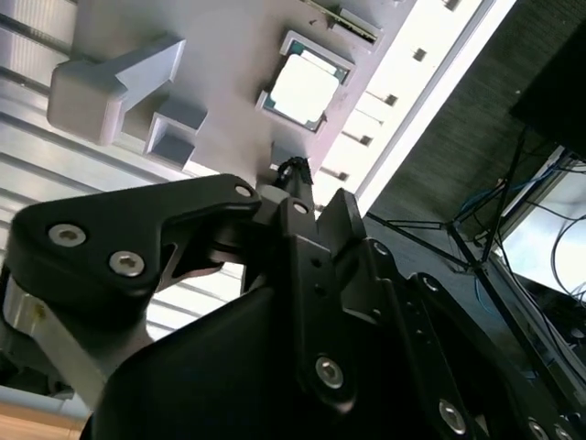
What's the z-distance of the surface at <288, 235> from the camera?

10.5 centimeters

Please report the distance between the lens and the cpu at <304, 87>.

27.6 centimeters

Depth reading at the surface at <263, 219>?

11.6 centimeters

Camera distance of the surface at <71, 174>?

33.8 centimeters

